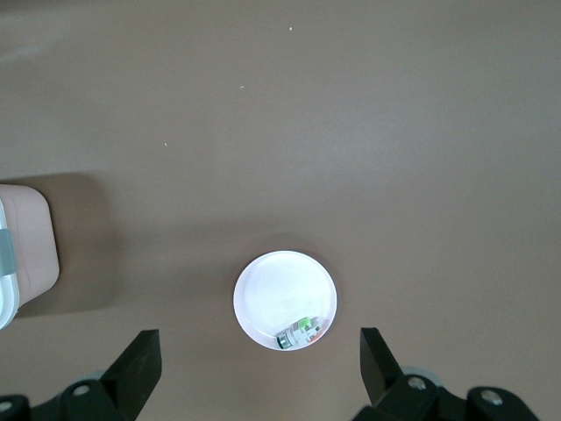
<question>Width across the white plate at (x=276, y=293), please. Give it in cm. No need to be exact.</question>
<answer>about 19 centimeters</answer>
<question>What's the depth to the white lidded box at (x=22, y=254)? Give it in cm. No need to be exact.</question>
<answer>about 51 centimeters</answer>
